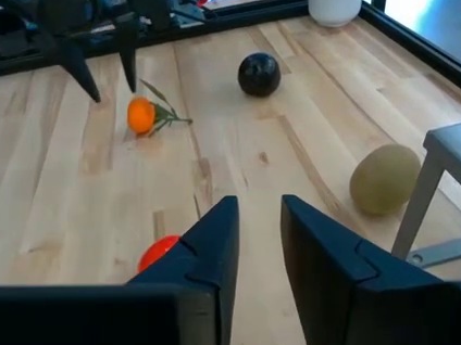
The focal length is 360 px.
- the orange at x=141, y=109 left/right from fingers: left: 122 millimetres
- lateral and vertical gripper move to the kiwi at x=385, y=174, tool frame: right: 119 millimetres, down: 67 millimetres
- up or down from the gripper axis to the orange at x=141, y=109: down
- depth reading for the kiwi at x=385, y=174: 303 millimetres
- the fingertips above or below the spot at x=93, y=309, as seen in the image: above
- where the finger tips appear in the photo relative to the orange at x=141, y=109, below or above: below
